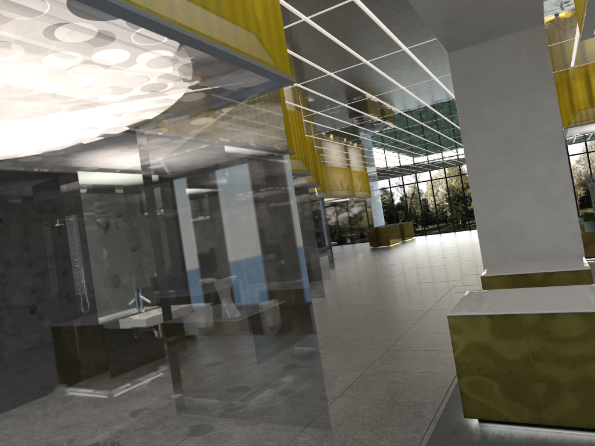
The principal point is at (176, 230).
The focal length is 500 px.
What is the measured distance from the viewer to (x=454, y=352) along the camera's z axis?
502 cm

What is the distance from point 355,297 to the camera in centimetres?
1462

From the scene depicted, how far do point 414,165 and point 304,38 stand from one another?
3293 centimetres

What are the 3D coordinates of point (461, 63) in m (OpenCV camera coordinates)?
(5.77, -3.38, 10.05)

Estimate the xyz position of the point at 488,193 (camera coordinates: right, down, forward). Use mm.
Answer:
(6221, -737, 9904)

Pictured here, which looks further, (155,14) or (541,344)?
(541,344)

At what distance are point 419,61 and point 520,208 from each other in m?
4.74

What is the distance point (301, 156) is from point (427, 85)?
4.16 meters

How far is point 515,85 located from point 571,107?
26.1ft

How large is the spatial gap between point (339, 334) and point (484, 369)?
5.26 metres

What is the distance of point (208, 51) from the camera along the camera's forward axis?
4.29 meters

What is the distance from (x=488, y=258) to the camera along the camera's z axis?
32.7ft

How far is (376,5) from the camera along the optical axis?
8654mm

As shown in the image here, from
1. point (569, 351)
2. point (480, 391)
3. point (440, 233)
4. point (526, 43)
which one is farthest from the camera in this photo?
point (440, 233)

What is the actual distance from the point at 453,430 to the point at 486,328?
109 centimetres

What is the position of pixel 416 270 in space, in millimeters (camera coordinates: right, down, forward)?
(9336, 1554, 19357)

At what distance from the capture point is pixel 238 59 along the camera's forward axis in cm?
459

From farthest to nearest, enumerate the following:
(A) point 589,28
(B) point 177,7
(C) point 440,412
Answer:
(A) point 589,28, (C) point 440,412, (B) point 177,7

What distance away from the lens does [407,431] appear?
16.8ft

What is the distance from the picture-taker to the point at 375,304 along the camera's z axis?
1301cm

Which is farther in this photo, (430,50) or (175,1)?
(430,50)

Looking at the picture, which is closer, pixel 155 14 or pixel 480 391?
pixel 155 14

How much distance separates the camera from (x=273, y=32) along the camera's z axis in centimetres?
536
